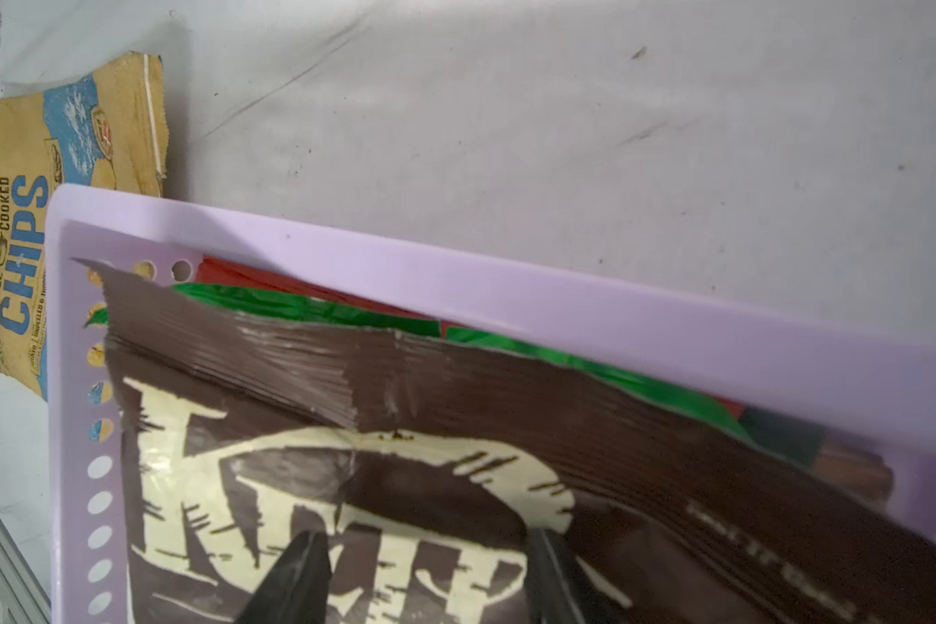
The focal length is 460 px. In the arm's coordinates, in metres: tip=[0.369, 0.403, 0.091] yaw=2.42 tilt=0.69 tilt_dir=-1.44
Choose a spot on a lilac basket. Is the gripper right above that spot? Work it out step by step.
Lilac basket: pixel (930, 394)
Going straight down, the gripper lands at: (428, 555)
Error right in the picture ≈ 0.069 m
Error up in the picture ≈ 0.042 m
Picture right, in the arm's axes = (cos(yaw), sin(yaw)) = (cos(2.42), sin(2.42)) = (-0.751, 0.661)
Picture up, in the arm's axes = (-sin(yaw), cos(yaw)) = (-0.661, -0.751)
Move = error right × picture right + error up × picture up = 0.069 × (-0.751, 0.661) + 0.042 × (-0.661, -0.751) = (-0.080, 0.014) m
New position = tip + move = (0.369, 0.403) + (-0.080, 0.014) = (0.289, 0.417) m
Distance to move = √((-0.080)² + 0.014²) = 0.081 m
Lined up (within 0.02 m)? 0.081 ≥ 0.02, so no
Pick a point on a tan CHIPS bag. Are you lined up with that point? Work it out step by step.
Tan CHIPS bag: pixel (85, 133)
Going straight down, the gripper lands at: (428, 555)
Error right in the picture ≈ -0.271 m
Error up in the picture ≈ 0.134 m
Picture right, in the arm's axes = (cos(yaw), sin(yaw)) = (cos(2.42), sin(2.42)) = (-0.751, 0.661)
Picture up, in the arm's axes = (-sin(yaw), cos(yaw)) = (-0.661, -0.751)
Move = error right × picture right + error up × picture up = -0.271 × (-0.751, 0.661) + 0.134 × (-0.661, -0.751) = (0.115, -0.280) m
New position = tip + move = (0.369, 0.403) + (0.115, -0.280) = (0.484, 0.123) m
Distance to move = √(0.115² + (-0.280)²) = 0.303 m
Lined up (within 0.02 m)? 0.303 ≥ 0.02, so no
